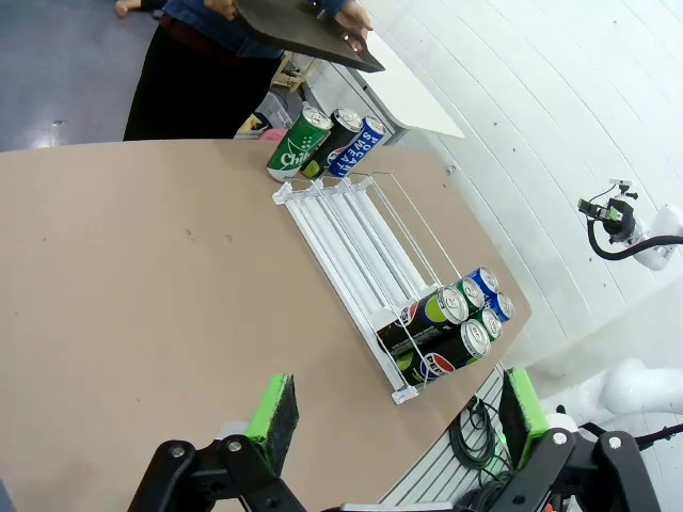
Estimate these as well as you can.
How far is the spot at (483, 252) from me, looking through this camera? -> Around 1.013 m.
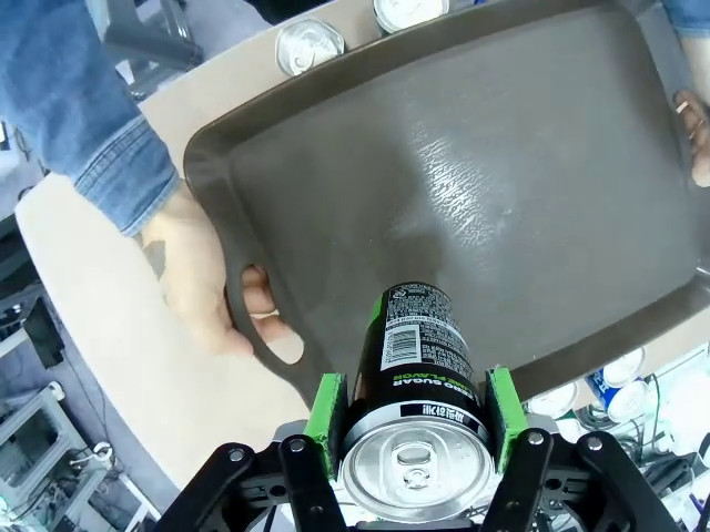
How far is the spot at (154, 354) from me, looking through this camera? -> Around 0.510 m.
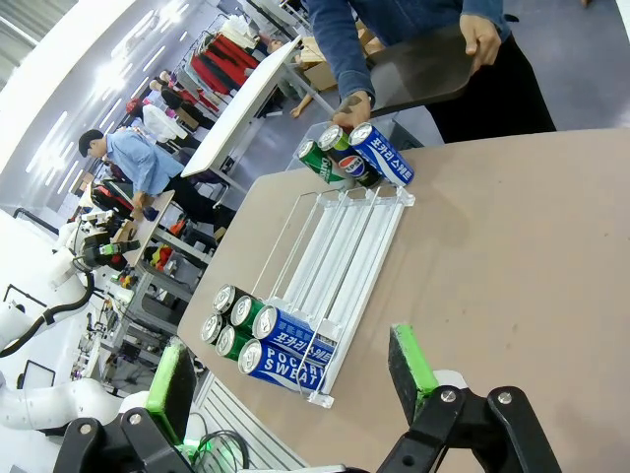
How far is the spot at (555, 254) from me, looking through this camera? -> Around 0.374 m.
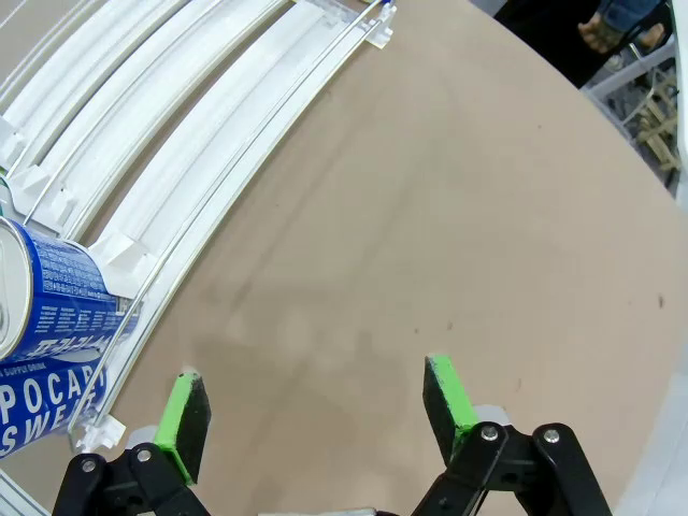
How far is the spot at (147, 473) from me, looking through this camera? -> Around 0.078 m.
